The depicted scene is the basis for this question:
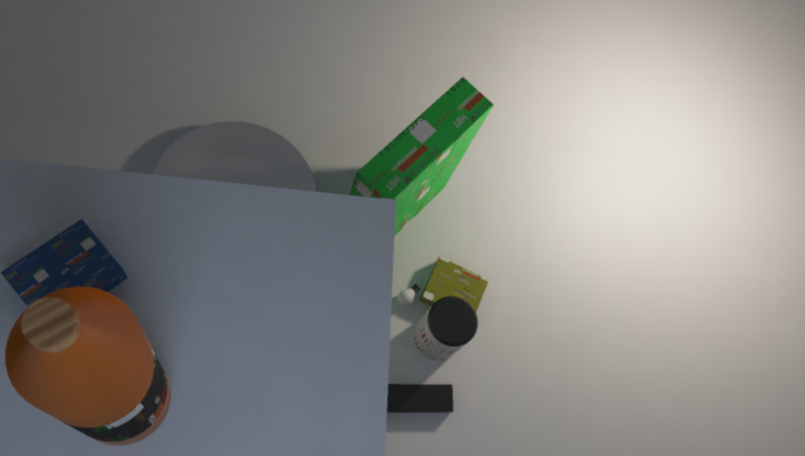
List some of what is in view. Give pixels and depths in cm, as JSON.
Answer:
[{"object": "can", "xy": [445, 328], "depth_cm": 112.1}]

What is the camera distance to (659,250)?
135.4 centimetres

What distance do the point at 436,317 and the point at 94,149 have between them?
1.943ft

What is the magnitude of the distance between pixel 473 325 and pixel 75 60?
764 mm

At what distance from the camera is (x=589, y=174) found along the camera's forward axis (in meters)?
1.380

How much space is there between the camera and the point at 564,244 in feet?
4.345

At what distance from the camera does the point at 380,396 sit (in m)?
0.798

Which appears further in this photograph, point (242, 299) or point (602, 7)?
point (602, 7)

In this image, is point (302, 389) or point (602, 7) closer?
point (302, 389)

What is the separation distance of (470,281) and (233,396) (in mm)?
548

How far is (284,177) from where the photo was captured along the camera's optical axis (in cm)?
126.4

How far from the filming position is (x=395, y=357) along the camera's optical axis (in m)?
1.205

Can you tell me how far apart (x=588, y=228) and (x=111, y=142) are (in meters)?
0.789

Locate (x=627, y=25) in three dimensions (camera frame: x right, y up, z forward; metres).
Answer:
(0.428, 0.387, 1.510)

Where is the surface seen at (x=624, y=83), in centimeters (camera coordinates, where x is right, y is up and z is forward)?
(40.9, 26.7, 146.2)

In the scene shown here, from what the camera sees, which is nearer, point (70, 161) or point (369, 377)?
point (369, 377)

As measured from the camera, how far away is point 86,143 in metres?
1.231

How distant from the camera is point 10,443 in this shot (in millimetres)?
722
